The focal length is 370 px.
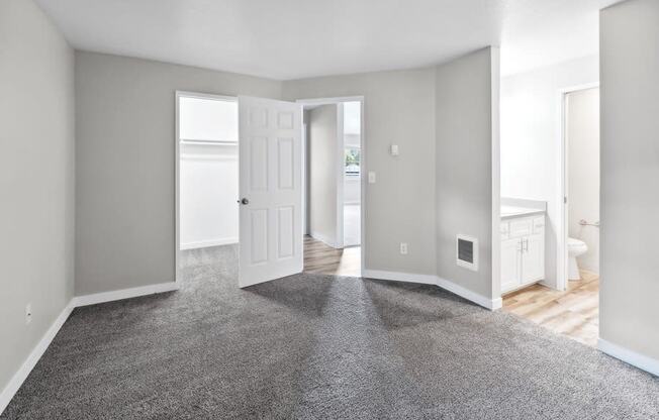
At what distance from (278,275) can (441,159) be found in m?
2.19

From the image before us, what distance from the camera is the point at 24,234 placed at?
222cm

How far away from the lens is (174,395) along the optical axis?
2.03 m

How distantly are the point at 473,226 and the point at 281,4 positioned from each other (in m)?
2.49

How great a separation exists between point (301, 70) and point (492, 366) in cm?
326

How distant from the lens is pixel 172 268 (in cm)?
380

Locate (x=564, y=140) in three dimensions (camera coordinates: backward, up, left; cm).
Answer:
(-376, 71, -241)

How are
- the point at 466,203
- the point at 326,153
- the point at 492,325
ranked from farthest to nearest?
the point at 326,153, the point at 466,203, the point at 492,325

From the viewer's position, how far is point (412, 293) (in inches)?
145

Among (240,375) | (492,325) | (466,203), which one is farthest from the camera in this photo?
(466,203)

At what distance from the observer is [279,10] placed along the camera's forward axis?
2.51 m

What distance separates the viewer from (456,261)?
3.68 m

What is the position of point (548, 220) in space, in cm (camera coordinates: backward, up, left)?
(-390, -11, -232)

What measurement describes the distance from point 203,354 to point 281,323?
67 centimetres

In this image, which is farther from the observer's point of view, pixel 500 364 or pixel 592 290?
pixel 592 290

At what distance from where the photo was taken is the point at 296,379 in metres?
2.17

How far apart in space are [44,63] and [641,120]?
3931 millimetres

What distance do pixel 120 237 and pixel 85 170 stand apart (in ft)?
2.27

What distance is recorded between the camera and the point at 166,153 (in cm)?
371

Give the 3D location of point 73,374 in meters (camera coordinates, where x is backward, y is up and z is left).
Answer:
(-2.22, -0.99, 1.55)

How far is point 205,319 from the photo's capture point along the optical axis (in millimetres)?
3066

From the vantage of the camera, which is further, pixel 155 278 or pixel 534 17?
pixel 155 278

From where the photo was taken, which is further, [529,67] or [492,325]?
[529,67]
